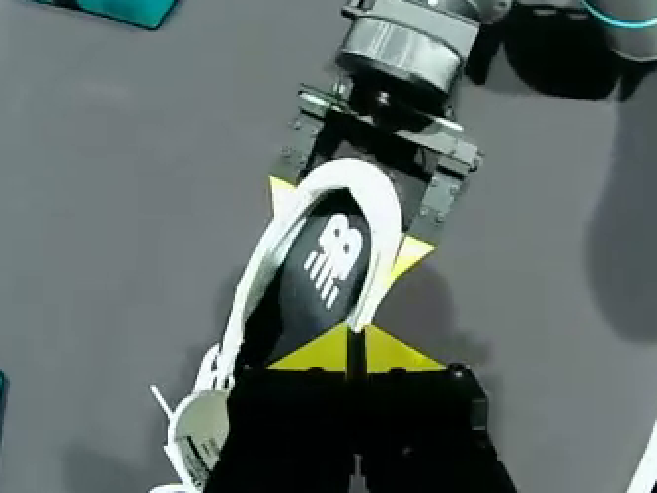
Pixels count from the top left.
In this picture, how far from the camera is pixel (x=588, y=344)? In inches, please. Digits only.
12.1

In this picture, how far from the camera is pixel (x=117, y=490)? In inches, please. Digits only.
12.2

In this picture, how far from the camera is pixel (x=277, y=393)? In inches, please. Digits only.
3.6

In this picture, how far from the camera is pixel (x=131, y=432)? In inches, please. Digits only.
12.5

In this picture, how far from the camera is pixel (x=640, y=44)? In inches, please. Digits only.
9.2

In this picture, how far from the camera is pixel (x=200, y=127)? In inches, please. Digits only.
13.8

